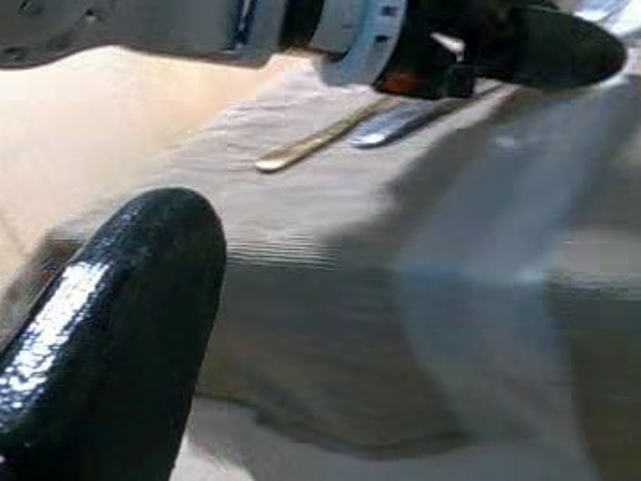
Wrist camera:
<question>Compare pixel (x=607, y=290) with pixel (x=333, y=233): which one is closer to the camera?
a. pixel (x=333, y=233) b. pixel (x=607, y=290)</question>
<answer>b. pixel (x=607, y=290)</answer>
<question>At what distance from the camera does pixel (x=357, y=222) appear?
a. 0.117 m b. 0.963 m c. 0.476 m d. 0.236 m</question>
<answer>d. 0.236 m</answer>
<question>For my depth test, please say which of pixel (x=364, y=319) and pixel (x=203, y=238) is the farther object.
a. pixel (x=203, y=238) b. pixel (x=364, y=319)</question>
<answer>b. pixel (x=364, y=319)</answer>
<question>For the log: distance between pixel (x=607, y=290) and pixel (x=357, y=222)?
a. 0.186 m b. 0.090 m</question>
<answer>b. 0.090 m</answer>
